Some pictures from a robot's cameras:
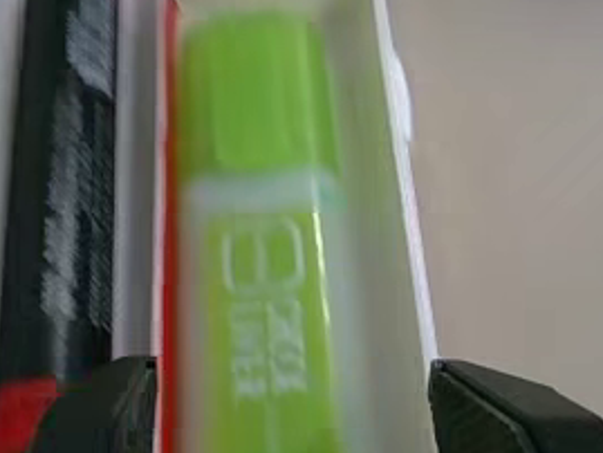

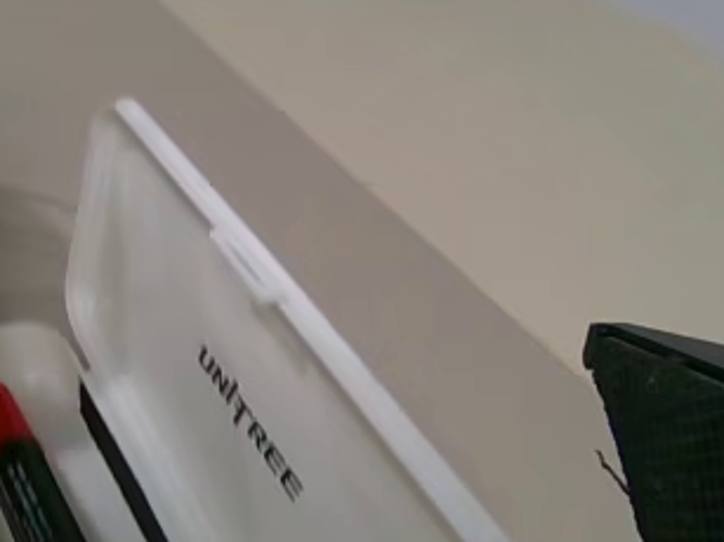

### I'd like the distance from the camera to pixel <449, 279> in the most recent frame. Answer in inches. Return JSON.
{"estimate_in": 16.2}

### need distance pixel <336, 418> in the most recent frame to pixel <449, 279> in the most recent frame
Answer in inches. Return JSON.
{"estimate_in": 9.2}

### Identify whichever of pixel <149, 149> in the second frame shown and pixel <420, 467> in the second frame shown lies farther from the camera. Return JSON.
{"estimate": "pixel <149, 149> in the second frame shown"}

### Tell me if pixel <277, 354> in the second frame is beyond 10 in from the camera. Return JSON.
{"estimate": false}

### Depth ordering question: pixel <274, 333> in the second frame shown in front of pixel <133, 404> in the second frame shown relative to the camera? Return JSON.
{"estimate": true}

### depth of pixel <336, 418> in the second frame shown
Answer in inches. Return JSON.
{"estimate_in": 7.1}

